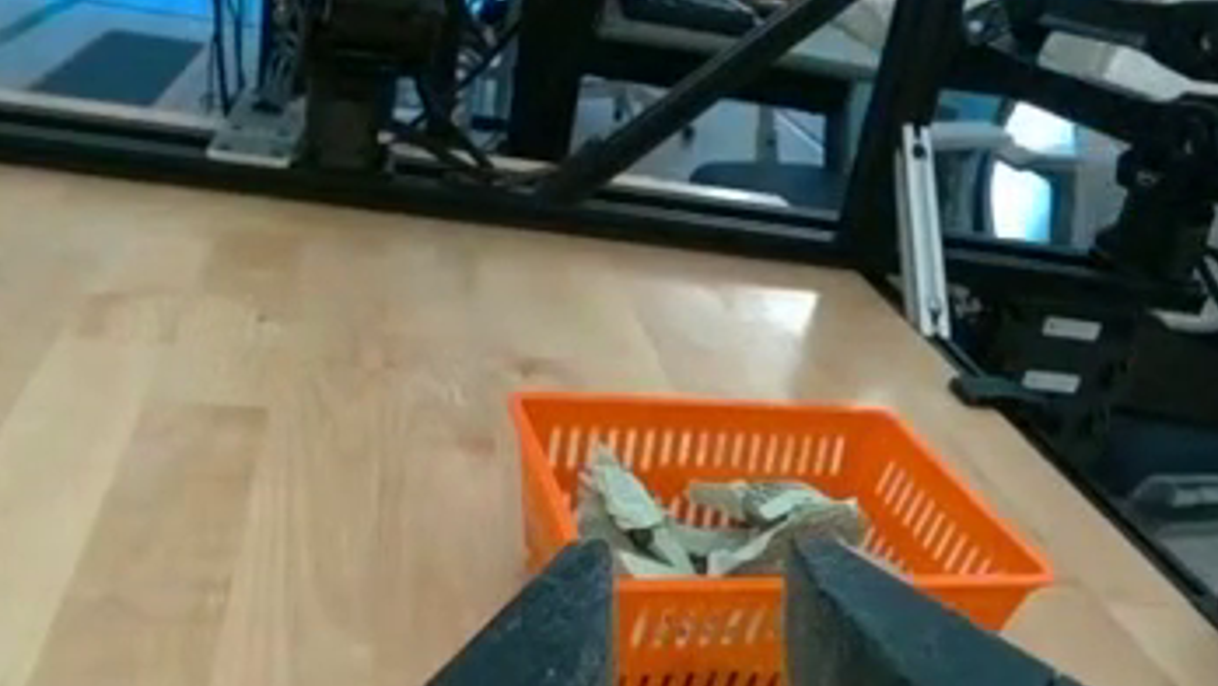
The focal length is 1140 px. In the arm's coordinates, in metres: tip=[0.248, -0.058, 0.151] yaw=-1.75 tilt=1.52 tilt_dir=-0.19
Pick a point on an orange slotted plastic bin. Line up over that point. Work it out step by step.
Orange slotted plastic bin: pixel (698, 624)
Where the gripper would land: below the image
Error right in the image ~ 0.044 m
Error up in the image ~ 0.170 m
Image right, in the arm's axes = (cos(yaw), sin(yaw)) = (cos(-1.75), sin(-1.75)) = (-0.178, -0.984)
Image up, in the arm's axes = (-sin(yaw), cos(yaw)) = (0.984, -0.178)
Move = error right * image right + error up * image up = 0.044 * (-0.178, -0.984) + 0.170 * (0.984, -0.178) = (0.159, -0.074) m
Goal = tip + move = (0.248, -0.058) + (0.159, -0.074) = (0.407, -0.132) m
Distance to move = sqrt(0.159**2 + (-0.074)**2) = 0.175 m
Already lined up (within 0.02 m)? 0.175 >= 0.02, so no
